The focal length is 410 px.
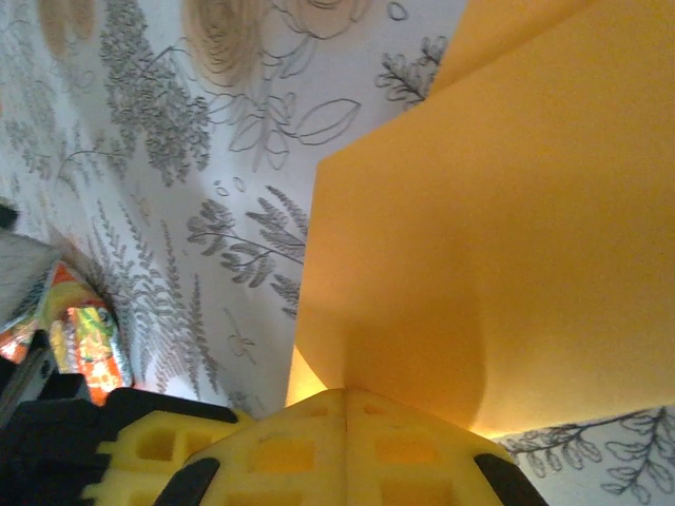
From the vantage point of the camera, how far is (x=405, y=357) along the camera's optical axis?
0.09m

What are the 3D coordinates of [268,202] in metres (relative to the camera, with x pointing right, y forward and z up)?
(-0.020, 0.114, 0.014)

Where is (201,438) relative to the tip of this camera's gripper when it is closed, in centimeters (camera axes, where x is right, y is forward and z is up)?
(-4.2, 2.8, -1.9)

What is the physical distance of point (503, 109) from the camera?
6.4cm

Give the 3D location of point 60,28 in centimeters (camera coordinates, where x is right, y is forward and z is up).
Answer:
(-13.3, 19.3, 10.6)

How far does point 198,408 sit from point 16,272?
0.243ft

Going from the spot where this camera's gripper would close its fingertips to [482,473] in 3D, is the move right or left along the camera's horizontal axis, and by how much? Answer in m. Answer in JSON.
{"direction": "right", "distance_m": 0.019}

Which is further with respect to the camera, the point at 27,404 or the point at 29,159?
the point at 29,159

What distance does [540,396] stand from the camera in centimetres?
7.0

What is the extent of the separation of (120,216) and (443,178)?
171 mm

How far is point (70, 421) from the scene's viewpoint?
108 millimetres

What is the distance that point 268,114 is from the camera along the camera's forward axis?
4.18 inches

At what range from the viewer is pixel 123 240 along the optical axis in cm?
19.7

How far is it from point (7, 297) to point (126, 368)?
0.543 ft

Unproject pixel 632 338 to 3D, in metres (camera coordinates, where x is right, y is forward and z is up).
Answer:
(0.042, 0.059, -0.012)

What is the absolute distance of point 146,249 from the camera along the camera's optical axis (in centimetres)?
18.0

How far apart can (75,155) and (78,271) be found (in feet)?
0.28

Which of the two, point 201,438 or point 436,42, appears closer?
point 436,42

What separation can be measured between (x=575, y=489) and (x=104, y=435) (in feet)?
0.36

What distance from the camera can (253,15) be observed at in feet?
0.33

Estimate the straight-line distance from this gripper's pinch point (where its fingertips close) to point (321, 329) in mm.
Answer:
19

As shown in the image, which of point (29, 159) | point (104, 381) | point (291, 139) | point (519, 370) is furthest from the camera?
point (29, 159)

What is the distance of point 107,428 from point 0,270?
62mm

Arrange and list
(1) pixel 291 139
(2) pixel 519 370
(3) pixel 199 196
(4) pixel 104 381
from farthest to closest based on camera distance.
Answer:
(4) pixel 104 381
(3) pixel 199 196
(1) pixel 291 139
(2) pixel 519 370

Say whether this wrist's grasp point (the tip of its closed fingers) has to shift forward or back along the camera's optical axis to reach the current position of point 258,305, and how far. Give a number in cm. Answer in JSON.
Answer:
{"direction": "forward", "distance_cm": 3.6}

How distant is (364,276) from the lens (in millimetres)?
89

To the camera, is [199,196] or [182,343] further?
[182,343]
